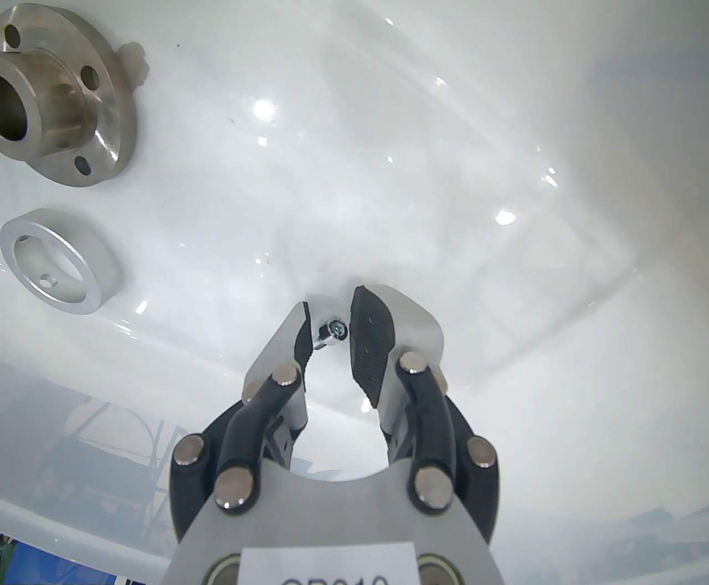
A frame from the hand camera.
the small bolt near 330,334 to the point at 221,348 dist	7.4 centimetres
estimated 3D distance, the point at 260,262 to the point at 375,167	6.6 centimetres
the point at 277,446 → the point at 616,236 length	14.6 centimetres
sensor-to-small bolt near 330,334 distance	13.9 centimetres
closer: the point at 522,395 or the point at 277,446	the point at 277,446
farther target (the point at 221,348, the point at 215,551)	the point at 221,348
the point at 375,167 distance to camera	9.4 centimetres
